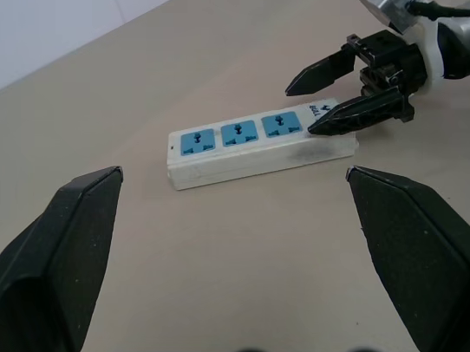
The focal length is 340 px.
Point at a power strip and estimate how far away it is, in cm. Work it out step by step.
Position in the image: (271, 140)
Opposite edges: (254, 115), (265, 172)
Apparent size = √((265 − 254)² + (172 − 115)²) = 58 px
Actual size ≈ 5.5 cm
Distance from the camera = focal length × actual size ÷ apparent size = 340 × 5.5 ÷ 58 = 32.2 cm
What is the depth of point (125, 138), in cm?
40.1
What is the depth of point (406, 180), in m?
0.081
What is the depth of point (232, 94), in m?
0.418
